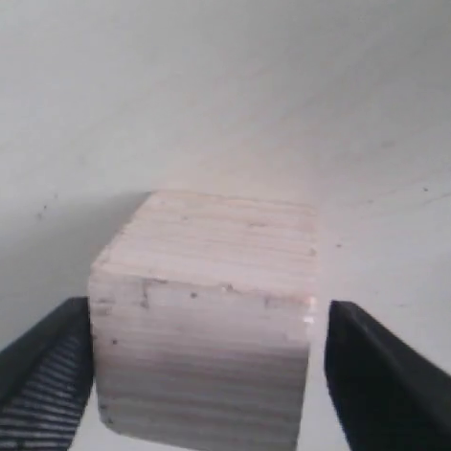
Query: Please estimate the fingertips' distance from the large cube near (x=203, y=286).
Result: approximately 2.9 cm
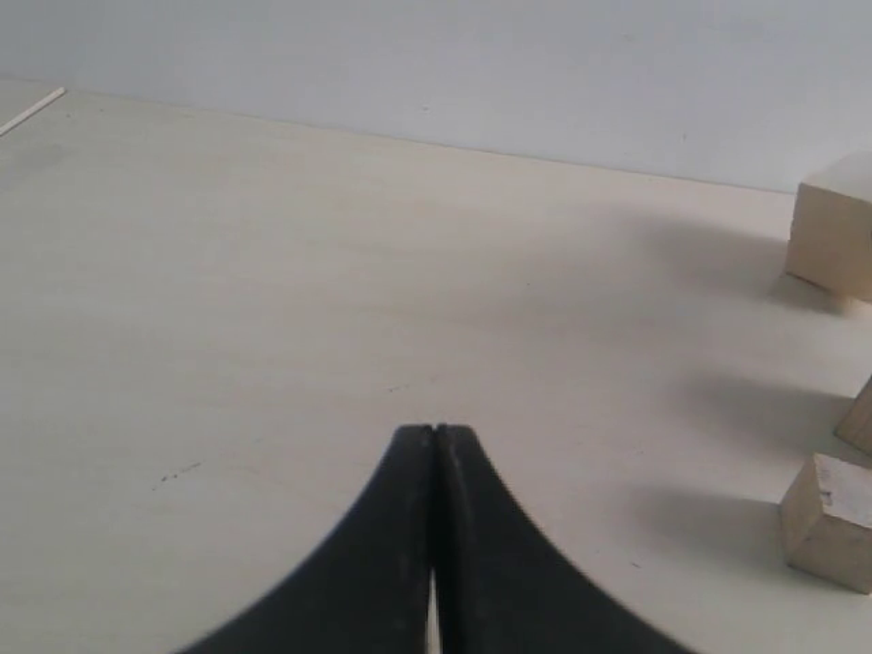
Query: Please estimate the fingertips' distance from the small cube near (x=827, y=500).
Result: approximately 25.8 cm
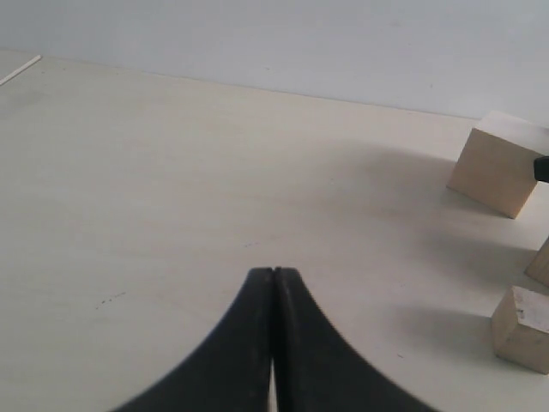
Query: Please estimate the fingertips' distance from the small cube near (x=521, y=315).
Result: approximately 25.8 cm
